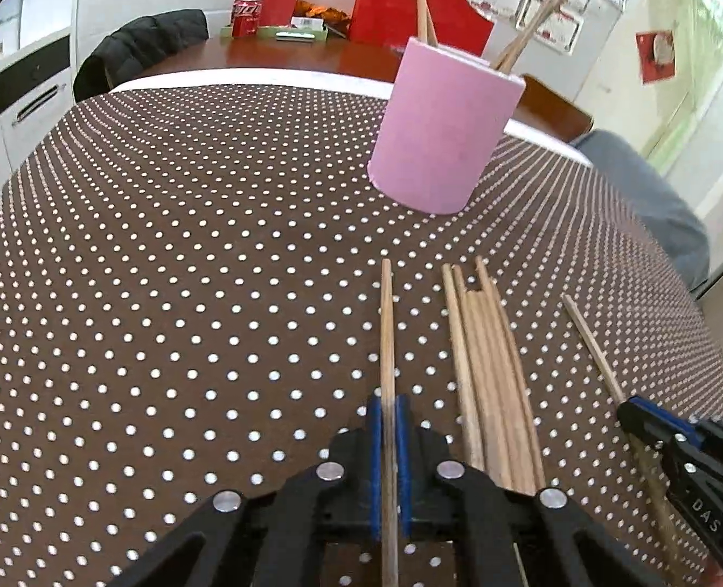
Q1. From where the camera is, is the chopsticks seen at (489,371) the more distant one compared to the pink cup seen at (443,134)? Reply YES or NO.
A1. NO.

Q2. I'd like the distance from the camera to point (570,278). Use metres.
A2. Approximately 0.216 m.

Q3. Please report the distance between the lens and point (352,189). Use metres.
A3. Approximately 0.214 m.

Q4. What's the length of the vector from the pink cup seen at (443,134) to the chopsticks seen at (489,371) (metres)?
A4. Approximately 0.133 m.

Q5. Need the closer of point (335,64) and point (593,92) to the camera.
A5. Point (335,64).

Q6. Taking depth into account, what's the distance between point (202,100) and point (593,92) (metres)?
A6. Approximately 1.579 m.

